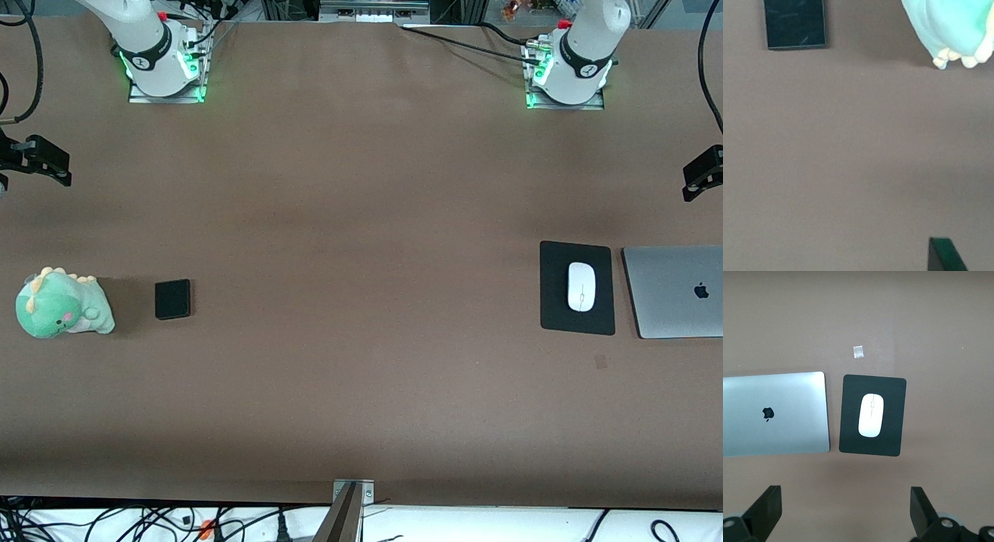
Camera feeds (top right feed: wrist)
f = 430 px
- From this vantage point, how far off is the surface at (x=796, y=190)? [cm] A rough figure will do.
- 59 centimeters
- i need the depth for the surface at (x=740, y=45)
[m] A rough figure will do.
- 0.53 meters
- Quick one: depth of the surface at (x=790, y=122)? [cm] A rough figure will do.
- 56 centimeters
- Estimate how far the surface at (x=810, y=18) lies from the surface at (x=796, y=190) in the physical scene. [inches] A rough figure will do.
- 9 inches
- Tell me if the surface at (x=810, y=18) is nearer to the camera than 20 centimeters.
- Nope
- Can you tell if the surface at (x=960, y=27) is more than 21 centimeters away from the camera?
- Yep
